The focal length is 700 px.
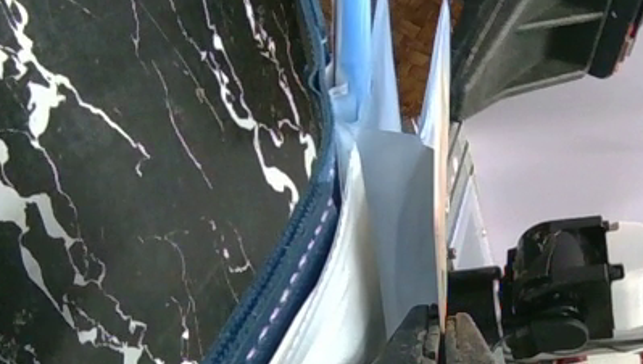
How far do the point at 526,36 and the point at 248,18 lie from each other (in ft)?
0.53

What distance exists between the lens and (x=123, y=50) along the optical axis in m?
0.26

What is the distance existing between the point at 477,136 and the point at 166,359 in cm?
57.1

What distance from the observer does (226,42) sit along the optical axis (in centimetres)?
33.0

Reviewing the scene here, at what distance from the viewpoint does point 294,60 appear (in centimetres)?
39.4

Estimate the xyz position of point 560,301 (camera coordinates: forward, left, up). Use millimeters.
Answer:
(447, -161, -81)

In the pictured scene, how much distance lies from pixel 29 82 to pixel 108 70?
0.118 ft

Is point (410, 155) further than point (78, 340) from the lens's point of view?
No

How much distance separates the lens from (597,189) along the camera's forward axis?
75.0 centimetres

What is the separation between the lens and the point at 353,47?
0.14 m

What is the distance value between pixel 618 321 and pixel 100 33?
0.36m

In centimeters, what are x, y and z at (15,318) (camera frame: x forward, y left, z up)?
(20.0, 8.0, -3.7)

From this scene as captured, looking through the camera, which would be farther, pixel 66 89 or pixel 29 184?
pixel 66 89

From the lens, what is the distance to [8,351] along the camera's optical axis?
0.20 meters

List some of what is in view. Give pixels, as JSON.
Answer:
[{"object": "holder", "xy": [265, 313]}]

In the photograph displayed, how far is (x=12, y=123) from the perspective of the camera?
0.21 m

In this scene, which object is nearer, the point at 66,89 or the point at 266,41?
the point at 66,89

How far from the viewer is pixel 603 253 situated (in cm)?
45.2
